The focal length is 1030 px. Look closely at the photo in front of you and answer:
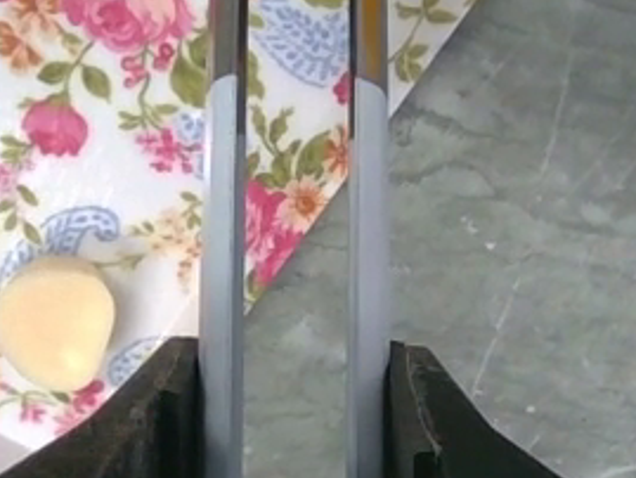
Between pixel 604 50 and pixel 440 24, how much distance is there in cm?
5.2

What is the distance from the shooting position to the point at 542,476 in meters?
0.095

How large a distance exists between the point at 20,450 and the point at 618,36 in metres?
0.201

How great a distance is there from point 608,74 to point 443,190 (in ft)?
0.180

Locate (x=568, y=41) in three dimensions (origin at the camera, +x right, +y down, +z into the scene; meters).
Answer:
(0.067, -0.053, 0.273)

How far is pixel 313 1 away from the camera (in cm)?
25.7

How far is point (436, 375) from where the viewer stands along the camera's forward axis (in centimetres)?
12.9

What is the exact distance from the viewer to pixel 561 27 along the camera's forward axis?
271 millimetres

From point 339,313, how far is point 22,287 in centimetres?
8.7

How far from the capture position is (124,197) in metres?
0.269

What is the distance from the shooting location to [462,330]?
0.984 feet

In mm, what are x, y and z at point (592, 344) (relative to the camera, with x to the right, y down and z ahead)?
(83, 32, 307)

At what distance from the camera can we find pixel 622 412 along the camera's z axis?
0.317 metres

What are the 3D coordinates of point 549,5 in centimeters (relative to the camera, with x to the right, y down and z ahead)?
(6.1, -6.1, 26.9)

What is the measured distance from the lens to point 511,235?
29.1 centimetres

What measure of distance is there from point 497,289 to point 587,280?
27 mm

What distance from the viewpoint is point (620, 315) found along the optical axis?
30.5 cm

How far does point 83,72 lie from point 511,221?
12.3 centimetres
